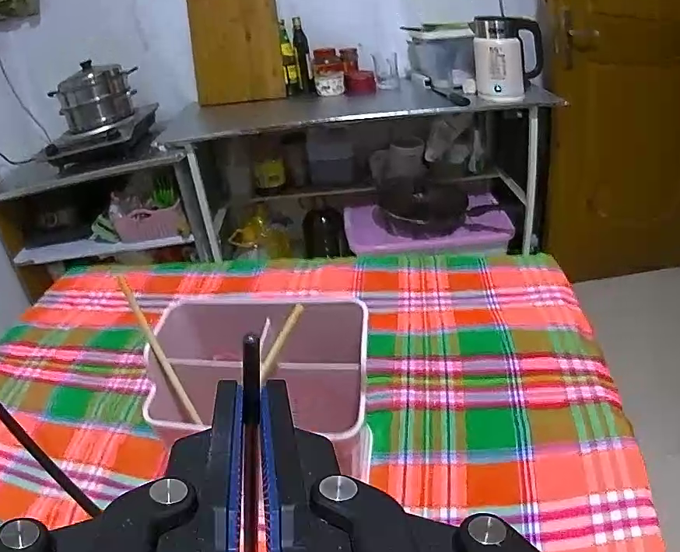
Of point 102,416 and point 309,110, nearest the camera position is point 102,416.
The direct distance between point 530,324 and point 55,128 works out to 1.8m.
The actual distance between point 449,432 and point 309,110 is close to 1.1m.
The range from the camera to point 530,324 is 0.5m.
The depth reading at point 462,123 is 1.6m.
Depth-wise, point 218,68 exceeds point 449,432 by 1.1m.
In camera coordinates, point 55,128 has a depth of 1.6m.
